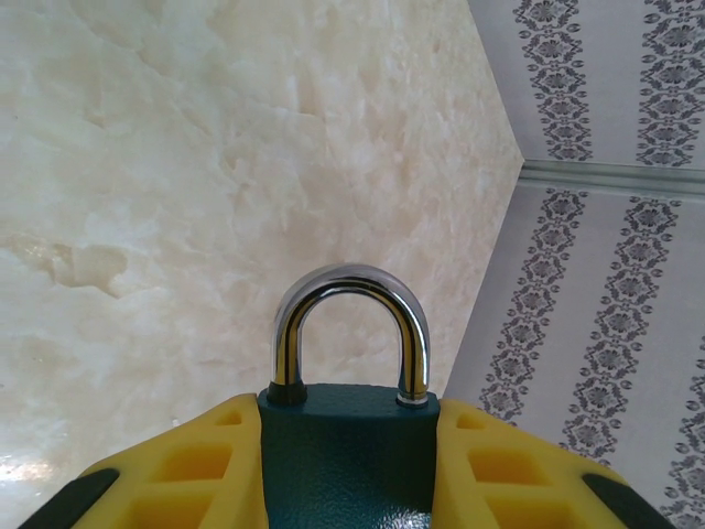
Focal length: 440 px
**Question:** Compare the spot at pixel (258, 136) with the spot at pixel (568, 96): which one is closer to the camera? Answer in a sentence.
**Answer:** Pretty sure it's the spot at pixel (258, 136).

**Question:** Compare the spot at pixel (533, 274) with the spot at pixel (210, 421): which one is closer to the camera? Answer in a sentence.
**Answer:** Pretty sure it's the spot at pixel (210, 421).

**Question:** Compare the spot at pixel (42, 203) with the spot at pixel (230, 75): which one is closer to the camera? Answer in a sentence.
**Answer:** Pretty sure it's the spot at pixel (42, 203).

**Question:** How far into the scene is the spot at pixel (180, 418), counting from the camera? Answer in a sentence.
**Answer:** The depth is 0.303 m.

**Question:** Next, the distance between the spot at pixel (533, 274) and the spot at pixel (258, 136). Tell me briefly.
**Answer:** Best guess: 0.606 m.

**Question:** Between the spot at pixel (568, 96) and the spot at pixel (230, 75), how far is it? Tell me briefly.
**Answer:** 0.531 m

